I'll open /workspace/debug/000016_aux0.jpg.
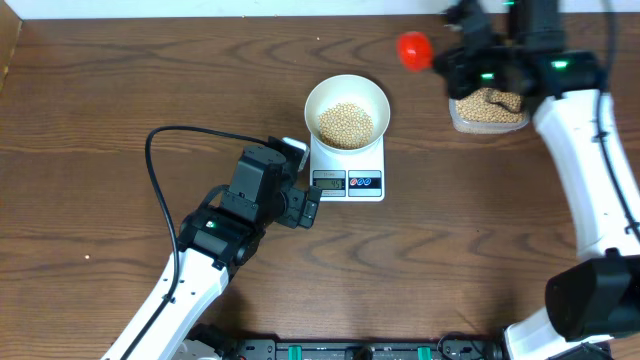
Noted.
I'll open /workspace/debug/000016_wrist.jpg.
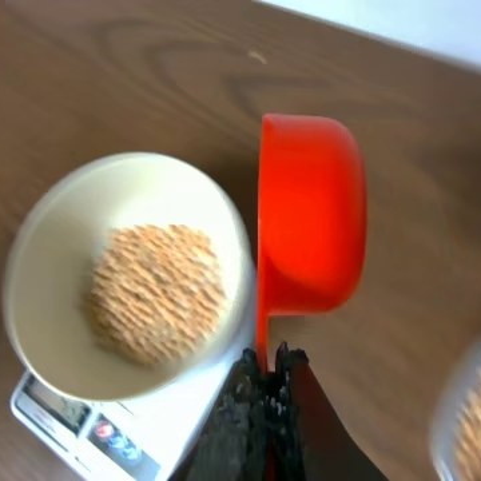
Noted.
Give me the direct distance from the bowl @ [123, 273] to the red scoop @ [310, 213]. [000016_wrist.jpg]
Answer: Around 27.2 cm.
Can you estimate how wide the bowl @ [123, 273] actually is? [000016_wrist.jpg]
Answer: roughly 17.1 cm
